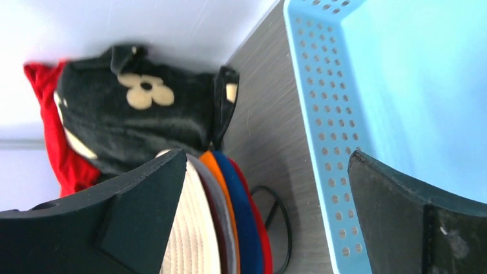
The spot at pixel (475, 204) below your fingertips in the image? Yes.
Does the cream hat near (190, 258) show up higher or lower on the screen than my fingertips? The cream hat near (190, 258) is lower in the image.
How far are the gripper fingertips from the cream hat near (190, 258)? The cream hat near (190, 258) is 24 centimeters away.
